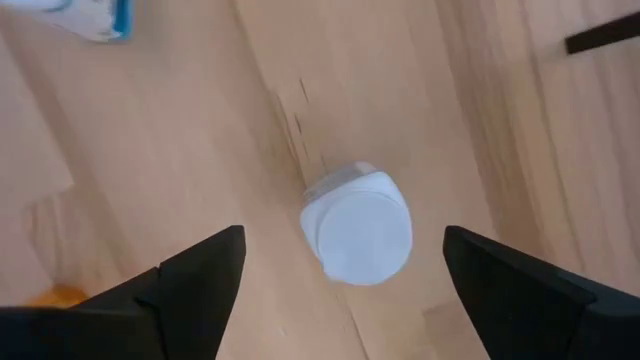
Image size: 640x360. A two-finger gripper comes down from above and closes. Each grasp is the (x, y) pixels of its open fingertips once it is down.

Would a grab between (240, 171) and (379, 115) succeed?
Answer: No

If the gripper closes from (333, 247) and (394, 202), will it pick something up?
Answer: No

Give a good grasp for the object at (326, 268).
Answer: [[285, 243], [417, 184]]

